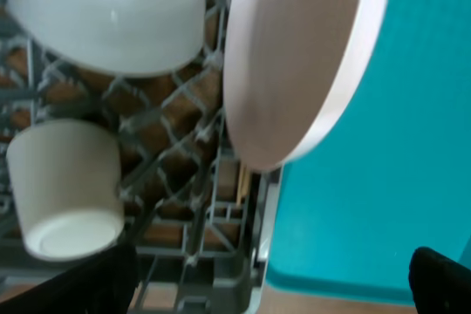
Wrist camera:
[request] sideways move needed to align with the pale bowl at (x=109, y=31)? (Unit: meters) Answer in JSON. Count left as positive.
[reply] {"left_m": 0.091}
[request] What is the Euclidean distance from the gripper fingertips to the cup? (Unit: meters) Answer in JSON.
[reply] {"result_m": 0.166}
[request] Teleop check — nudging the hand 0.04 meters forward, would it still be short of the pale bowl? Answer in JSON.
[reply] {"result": true}
